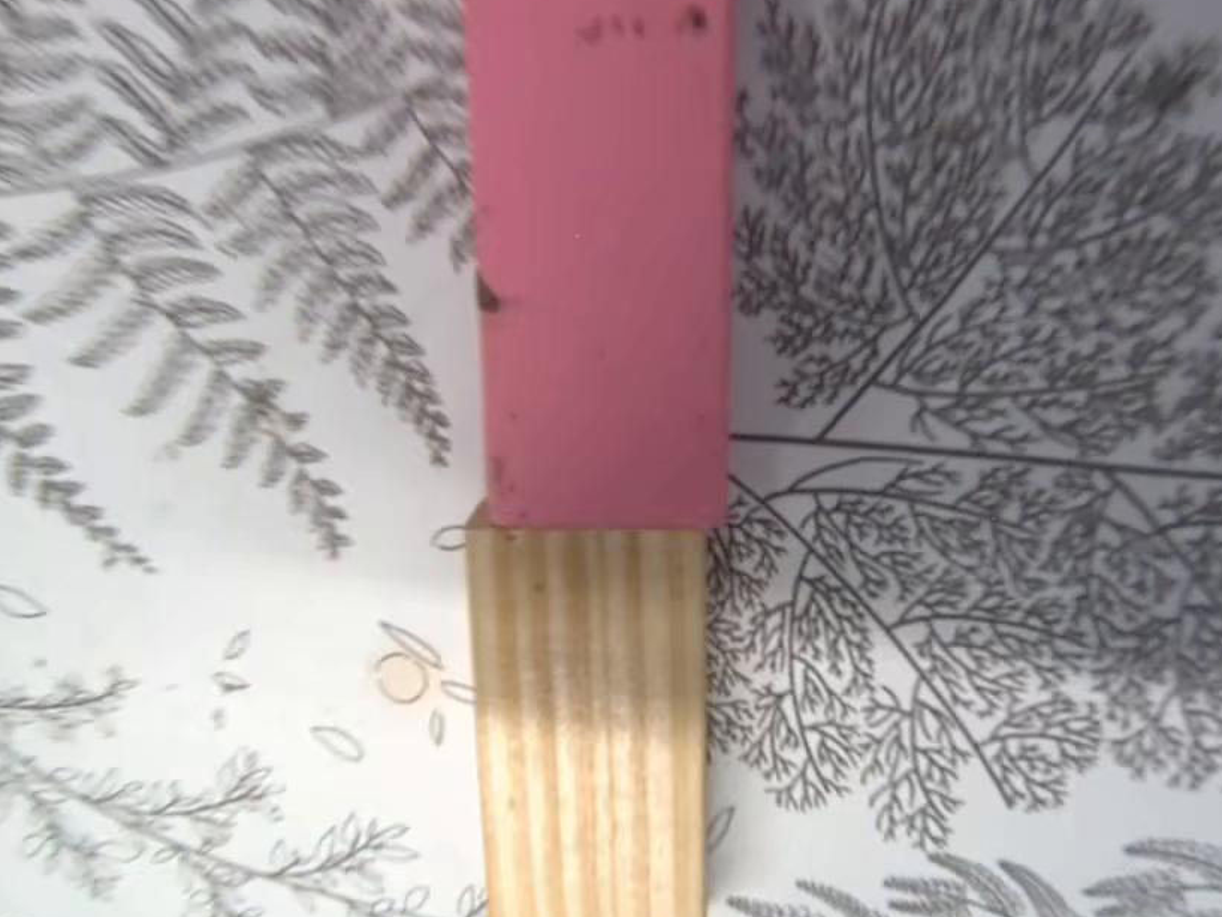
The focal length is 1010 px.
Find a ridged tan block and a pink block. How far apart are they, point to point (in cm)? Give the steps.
Ridged tan block: at (590, 600), depth ≈ 12.4 cm
Pink block: at (599, 15), depth ≈ 10.7 cm
Difference across the image ≈ 6.0 cm
Depth difference = 12.4 - 10.7 = 1.7 cm
Straight-line distance = √(difference across the image² + depth difference²) = √(6.0² + 1.7²) = 6.2 cm
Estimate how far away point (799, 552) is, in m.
0.13
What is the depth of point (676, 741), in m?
0.13
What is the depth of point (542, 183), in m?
0.11
